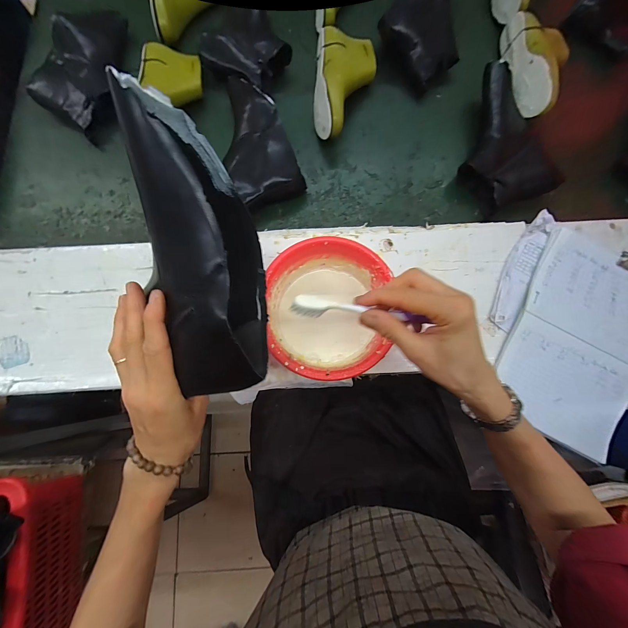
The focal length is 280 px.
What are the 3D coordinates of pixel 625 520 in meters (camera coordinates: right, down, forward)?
(0.466, 0.308, 0.418)

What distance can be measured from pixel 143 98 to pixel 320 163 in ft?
1.202

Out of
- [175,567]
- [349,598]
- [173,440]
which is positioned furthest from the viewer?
[175,567]

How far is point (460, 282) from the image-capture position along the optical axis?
45.7 cm

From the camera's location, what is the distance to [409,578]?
20.6 centimetres

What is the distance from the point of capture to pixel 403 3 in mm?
505

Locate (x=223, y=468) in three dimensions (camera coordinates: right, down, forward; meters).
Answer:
(-0.358, 0.613, 1.107)

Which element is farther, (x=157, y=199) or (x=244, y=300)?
(x=244, y=300)

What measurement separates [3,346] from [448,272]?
716 mm

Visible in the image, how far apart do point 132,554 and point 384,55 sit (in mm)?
845

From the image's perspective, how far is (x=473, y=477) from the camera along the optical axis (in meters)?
0.502

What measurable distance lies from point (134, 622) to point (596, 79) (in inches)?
46.54

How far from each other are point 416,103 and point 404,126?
0.219 ft

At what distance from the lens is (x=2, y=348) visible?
436 millimetres

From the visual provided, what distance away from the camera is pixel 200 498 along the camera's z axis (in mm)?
1066

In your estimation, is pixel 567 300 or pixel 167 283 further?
pixel 567 300

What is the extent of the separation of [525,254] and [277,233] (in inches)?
16.30

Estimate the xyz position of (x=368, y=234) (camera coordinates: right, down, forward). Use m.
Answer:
(0.091, -0.133, 0.465)

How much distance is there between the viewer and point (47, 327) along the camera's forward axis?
0.441 metres

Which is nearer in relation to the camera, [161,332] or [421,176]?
[161,332]

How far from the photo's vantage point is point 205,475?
1.082 meters

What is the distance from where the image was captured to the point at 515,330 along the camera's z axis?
43.3 centimetres

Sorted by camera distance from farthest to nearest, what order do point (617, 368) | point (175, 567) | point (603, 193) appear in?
point (175, 567) > point (603, 193) > point (617, 368)
